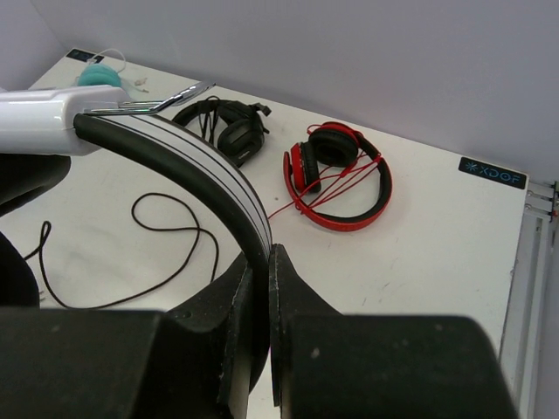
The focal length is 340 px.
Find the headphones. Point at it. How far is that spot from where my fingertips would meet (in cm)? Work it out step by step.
Where the fingertips would meet: at (265, 252), depth: about 14.9 cm
Headphones: at (333, 144), depth: about 56.5 cm
Forward = object depth - fingertip depth = 56.5 - 14.9 = 41.6 cm
Right of the fingertips: about 9.5 cm
Down from the fingertips: about -13.2 cm
Total distance = sqrt(forward^2 + right^2 + down^2) = sqrt(41.6^2 + 9.5^2 + (-13.2)^2) = 44.7 cm
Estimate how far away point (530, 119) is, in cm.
51.5
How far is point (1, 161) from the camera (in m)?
0.106
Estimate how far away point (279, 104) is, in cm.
72.4
